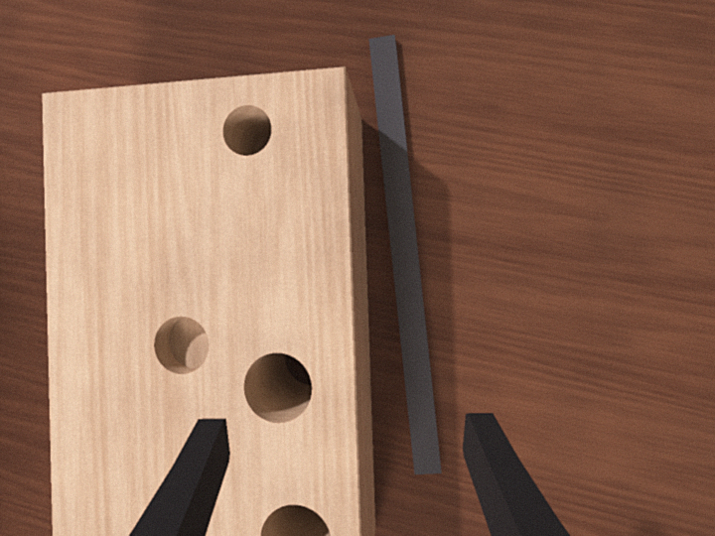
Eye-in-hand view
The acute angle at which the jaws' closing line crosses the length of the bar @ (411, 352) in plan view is 85 deg.
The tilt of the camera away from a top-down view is 7 deg.
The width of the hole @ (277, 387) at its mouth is 2 cm.
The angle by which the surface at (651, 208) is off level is 0 deg.
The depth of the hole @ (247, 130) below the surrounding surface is 3 cm.
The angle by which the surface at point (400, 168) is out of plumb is 90 deg.
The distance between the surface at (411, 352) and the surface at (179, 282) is 8 cm.
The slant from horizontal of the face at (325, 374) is 0 deg.
